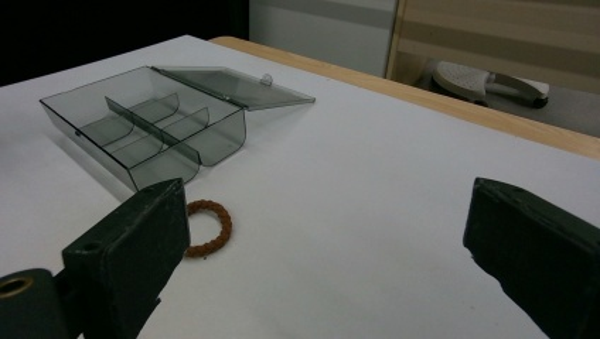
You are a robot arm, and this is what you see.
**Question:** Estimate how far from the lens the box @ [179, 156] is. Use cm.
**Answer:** ~26.1 cm.

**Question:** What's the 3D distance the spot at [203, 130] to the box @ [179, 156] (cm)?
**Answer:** ~3.0 cm.

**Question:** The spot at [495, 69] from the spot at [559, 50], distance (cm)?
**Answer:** ~19.4 cm.

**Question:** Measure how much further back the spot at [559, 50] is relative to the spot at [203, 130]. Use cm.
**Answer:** ~80.3 cm.

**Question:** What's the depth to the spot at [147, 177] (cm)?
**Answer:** ~24.7 cm.

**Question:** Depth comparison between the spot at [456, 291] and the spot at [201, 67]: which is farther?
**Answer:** The spot at [201, 67].

